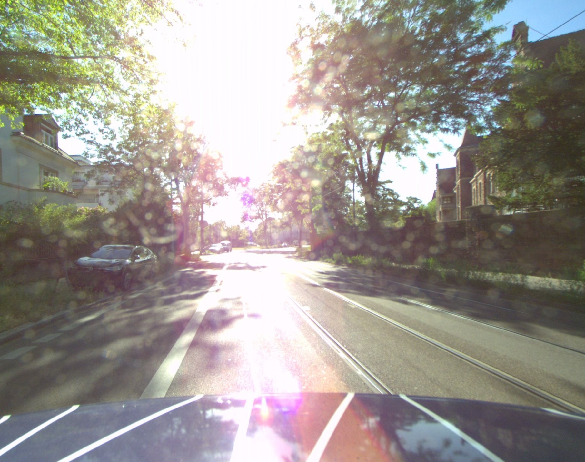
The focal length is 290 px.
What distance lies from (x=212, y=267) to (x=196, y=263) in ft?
19.6

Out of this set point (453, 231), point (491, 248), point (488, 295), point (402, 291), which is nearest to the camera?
point (488, 295)

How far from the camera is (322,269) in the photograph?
18093mm

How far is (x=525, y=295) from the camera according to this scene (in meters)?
8.37

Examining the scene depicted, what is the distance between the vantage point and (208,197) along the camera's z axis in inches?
1541

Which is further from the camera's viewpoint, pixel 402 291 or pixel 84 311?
pixel 402 291

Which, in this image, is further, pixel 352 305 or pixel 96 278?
pixel 96 278

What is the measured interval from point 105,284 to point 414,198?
81.1m

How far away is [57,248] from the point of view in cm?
1189

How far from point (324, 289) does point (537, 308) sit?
5.36 metres

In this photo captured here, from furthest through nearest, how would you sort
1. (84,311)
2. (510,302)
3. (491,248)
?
1. (491,248)
2. (510,302)
3. (84,311)

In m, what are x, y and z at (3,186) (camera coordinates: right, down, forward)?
(-16.25, -2.55, 14.44)

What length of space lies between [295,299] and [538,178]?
55.5 ft

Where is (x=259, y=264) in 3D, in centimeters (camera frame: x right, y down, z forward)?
(-262, 250, 2129)

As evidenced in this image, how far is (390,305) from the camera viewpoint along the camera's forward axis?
8.00 meters

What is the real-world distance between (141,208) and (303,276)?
63.5 ft

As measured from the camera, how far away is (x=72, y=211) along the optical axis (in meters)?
17.2

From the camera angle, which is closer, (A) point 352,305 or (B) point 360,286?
(A) point 352,305

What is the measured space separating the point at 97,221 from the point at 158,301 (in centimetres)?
1704

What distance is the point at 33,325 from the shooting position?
517cm

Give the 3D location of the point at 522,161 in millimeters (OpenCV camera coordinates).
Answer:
(10034, -3059, 14913)

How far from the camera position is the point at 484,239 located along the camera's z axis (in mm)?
13717

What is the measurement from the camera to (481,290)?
9191 millimetres
